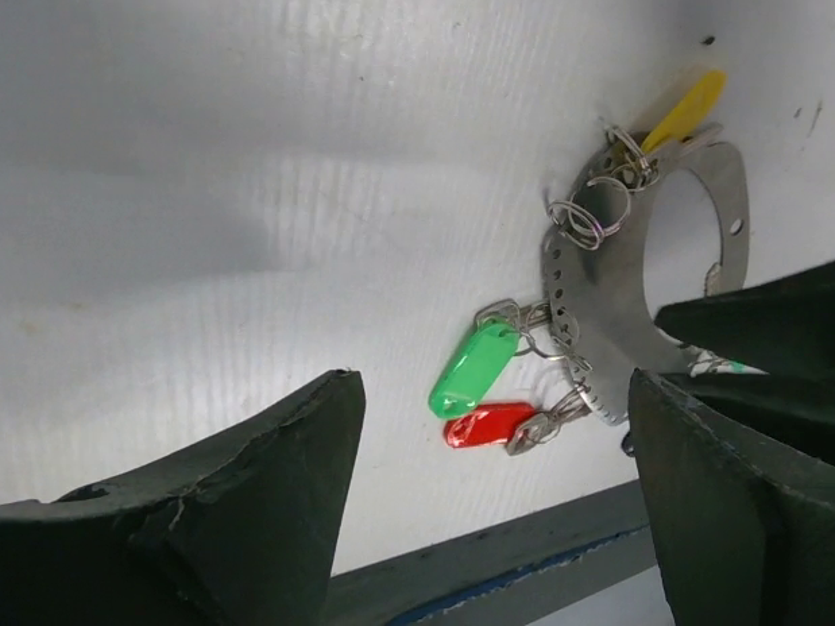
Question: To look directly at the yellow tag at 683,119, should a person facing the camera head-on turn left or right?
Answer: Left.

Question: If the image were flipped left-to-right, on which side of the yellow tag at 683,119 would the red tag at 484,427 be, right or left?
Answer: Right.

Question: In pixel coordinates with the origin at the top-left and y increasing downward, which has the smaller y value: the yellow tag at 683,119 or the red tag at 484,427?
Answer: The yellow tag.

